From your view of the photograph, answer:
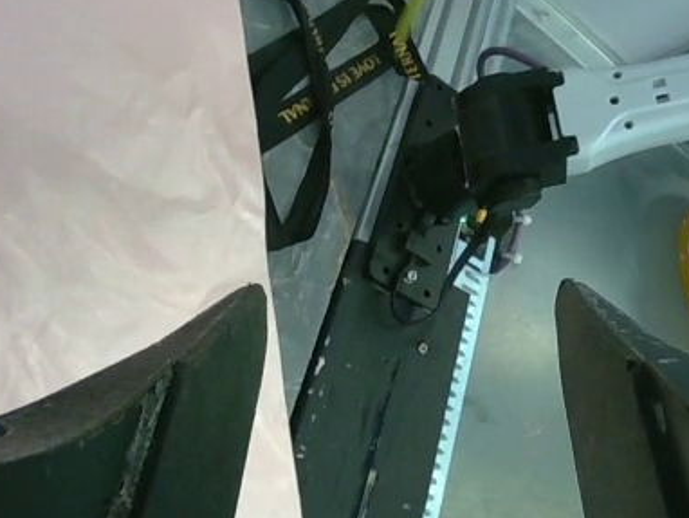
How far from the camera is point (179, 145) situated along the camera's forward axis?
447mm

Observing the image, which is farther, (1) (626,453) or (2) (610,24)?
(2) (610,24)

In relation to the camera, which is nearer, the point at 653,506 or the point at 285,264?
the point at 653,506

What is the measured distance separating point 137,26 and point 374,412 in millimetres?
298

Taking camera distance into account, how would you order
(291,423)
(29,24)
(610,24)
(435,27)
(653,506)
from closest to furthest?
(653,506), (29,24), (291,423), (435,27), (610,24)

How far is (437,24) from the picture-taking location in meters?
0.631

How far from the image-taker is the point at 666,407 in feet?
0.271

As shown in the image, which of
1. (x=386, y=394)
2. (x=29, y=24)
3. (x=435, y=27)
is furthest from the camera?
(x=435, y=27)

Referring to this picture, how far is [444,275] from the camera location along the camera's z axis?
21.64 inches

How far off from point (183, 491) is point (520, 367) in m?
0.519

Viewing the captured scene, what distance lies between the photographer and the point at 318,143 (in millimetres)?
526

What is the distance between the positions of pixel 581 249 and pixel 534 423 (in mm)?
181

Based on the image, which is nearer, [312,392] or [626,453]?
[626,453]

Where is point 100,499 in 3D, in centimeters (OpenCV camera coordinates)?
(-2.4, 2.4, 7.5)

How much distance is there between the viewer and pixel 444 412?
1.747 ft

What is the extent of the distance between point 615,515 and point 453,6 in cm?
61.3

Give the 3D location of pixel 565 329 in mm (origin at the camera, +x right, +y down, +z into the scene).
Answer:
(44, 14, 137)

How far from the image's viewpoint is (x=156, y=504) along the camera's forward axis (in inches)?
3.57

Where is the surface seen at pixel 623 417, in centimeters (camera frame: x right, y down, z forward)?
(4.0, 2.3, 9.9)

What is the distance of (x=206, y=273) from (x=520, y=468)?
29.6 cm

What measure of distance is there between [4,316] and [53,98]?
0.408 feet

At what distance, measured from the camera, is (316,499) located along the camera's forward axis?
46.4cm

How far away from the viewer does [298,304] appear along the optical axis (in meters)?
0.490
